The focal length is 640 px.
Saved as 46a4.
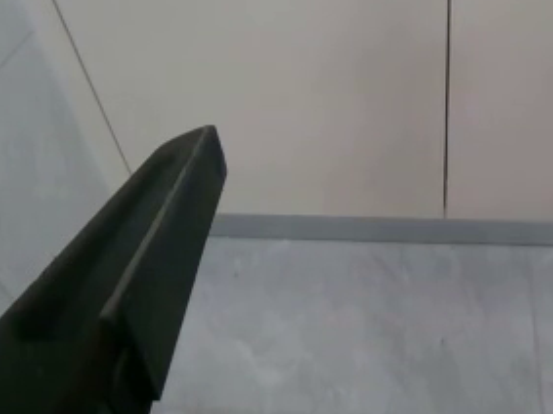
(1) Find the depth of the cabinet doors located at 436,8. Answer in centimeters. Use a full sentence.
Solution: From where the picture was taken, the cabinet doors located at 436,8 is about 61.8 cm away.
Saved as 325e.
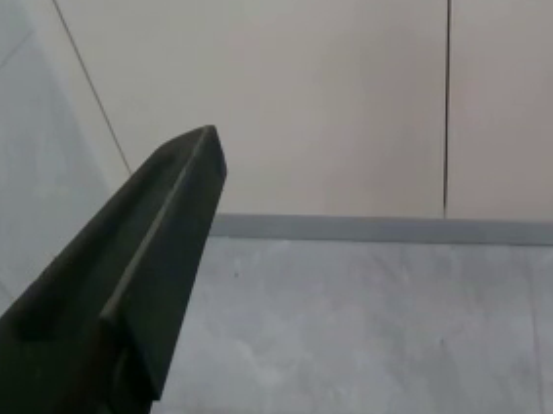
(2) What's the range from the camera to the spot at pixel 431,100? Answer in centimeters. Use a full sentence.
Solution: The camera is separated from the spot at pixel 431,100 by 70.8 cm.
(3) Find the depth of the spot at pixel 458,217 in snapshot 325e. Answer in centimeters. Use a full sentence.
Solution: The spot at pixel 458,217 in snapshot 325e appears at a camera distance of 85.5 cm.
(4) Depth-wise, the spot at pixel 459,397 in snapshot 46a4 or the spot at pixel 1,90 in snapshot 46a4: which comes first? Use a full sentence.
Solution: Comparing how far the spot at pixel 459,397 in snapshot 46a4 and the spot at pixel 1,90 in snapshot 46a4 are from the camera, the nearer is the spot at pixel 1,90 in snapshot 46a4.
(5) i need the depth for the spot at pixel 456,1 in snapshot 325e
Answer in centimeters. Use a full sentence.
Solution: From the lens, the spot at pixel 456,1 in snapshot 325e is about 60.5 cm away.
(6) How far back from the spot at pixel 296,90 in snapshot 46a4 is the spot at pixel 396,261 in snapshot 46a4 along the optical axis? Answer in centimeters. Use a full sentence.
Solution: The additional distance from the camera to the spot at pixel 396,261 in snapshot 46a4, beyond the spot at pixel 296,90 in snapshot 46a4, is 24.9 cm.
